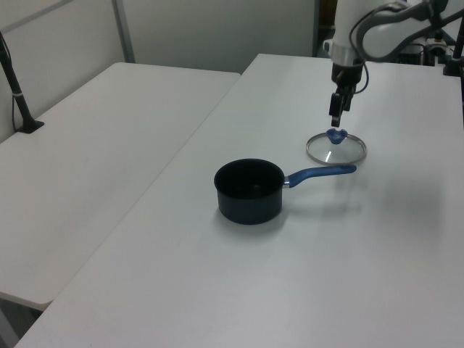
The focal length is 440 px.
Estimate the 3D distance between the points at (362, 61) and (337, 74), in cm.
6.7
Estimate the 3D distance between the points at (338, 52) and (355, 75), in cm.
7.5
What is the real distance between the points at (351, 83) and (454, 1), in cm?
31.4
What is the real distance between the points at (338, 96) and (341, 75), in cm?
5.4
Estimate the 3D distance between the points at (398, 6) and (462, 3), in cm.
15.6
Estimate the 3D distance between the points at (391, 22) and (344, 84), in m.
0.231
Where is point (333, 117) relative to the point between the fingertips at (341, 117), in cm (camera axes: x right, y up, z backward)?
-3.5, -0.5, 5.6
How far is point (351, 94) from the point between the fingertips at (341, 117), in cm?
6.9
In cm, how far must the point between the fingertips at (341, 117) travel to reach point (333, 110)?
7.3
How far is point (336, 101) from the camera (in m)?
1.114
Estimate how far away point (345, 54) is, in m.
1.059
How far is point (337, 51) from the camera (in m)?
1.069
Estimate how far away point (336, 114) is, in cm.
113.2
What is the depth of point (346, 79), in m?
1.103
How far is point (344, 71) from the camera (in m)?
1.106
